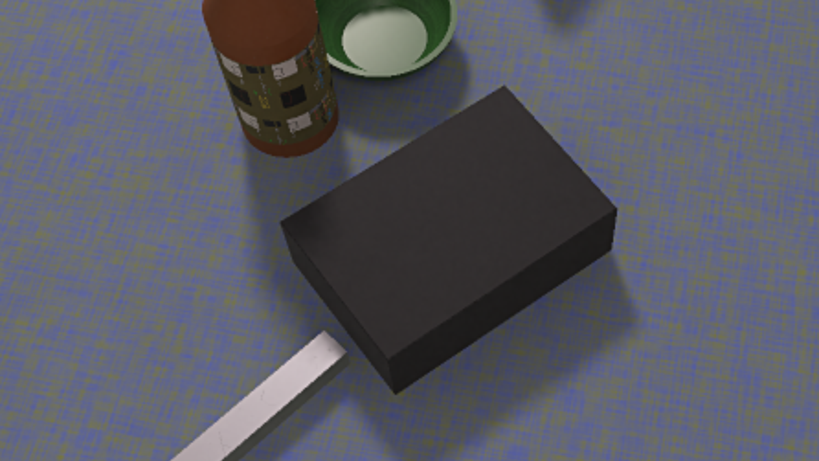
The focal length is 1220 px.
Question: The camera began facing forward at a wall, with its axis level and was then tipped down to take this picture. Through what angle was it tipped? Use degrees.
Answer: 59

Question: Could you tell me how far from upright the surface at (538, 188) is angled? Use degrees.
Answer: 90

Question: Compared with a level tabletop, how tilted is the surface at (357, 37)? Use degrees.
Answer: 0

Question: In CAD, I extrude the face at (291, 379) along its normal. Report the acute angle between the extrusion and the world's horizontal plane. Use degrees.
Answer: 90

